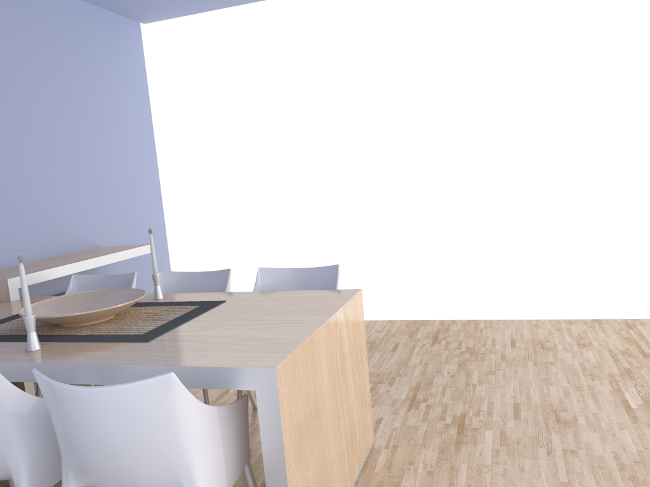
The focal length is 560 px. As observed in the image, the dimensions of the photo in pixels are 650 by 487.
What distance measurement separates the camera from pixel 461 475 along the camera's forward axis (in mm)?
2248

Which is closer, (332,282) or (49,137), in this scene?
(332,282)

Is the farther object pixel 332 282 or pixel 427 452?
pixel 332 282

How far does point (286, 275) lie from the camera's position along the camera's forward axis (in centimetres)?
291

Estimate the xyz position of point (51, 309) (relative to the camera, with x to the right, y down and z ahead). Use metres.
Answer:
(-1.17, 0.28, 2.42)

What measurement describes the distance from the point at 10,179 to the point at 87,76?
1.13m

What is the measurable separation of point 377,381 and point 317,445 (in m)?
1.52

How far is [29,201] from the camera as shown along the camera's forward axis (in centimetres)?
369

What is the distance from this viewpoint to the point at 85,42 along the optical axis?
4.26 m

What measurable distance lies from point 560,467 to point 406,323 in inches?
89.7

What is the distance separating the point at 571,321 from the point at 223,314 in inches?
116

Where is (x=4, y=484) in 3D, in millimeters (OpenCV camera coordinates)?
(-1428, 1072, 2505)

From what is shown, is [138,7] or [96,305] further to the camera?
[138,7]

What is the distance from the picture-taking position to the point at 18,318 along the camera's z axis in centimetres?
253

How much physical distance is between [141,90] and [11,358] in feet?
11.5

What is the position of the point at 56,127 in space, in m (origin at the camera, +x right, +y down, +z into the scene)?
(-1.88, -0.81, 3.95)

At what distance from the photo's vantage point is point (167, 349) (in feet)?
6.04

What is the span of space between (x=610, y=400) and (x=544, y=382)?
36 cm

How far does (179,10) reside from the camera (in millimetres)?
4690

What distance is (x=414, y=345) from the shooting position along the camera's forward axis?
3.93 metres

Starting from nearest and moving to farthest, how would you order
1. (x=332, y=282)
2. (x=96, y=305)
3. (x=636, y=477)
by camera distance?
(x=636, y=477)
(x=96, y=305)
(x=332, y=282)

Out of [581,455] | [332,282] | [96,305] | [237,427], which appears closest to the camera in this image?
[237,427]

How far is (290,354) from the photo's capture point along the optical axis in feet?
5.49
